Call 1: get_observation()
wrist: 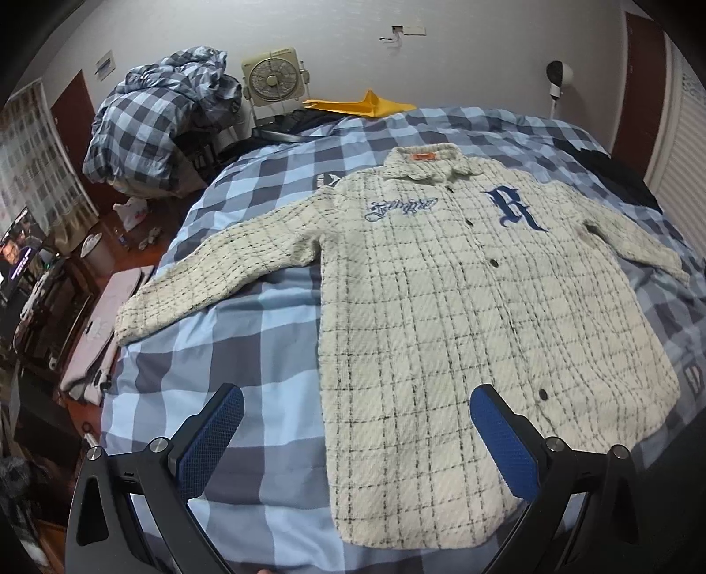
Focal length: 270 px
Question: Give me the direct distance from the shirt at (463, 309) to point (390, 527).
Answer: I'd say 26.1 cm.

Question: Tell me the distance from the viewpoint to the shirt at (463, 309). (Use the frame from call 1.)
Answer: It's roughly 32.0 cm from the lens.

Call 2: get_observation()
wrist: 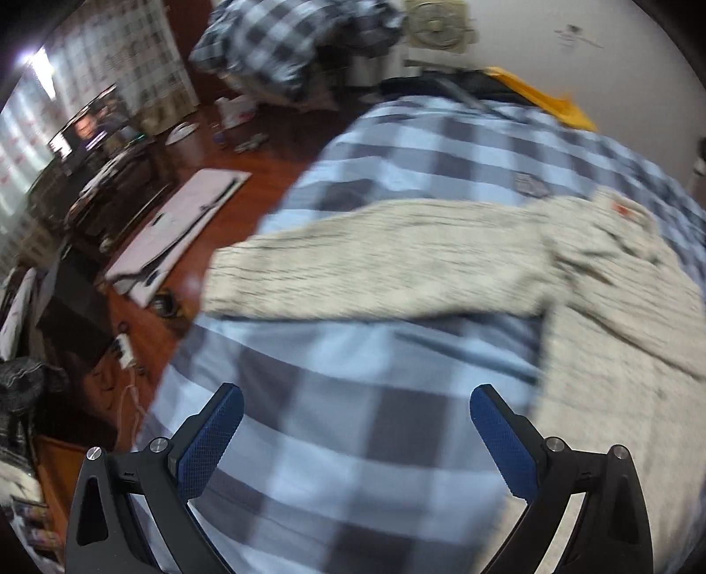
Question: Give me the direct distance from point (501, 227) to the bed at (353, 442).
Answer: They're about 33.5 cm apart.

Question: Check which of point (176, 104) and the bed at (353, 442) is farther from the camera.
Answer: Point (176, 104) is further away.

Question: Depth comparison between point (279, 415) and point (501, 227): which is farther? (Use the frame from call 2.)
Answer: It would be point (501, 227).

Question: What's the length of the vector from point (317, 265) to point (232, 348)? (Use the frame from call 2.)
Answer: My estimate is 14.5 cm.

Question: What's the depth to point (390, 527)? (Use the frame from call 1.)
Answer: Roughly 19.2 cm.

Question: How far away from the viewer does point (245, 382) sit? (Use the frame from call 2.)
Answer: 26.9 cm.

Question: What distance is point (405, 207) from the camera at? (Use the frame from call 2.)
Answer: Point (405, 207) sits about 34.4 cm away.

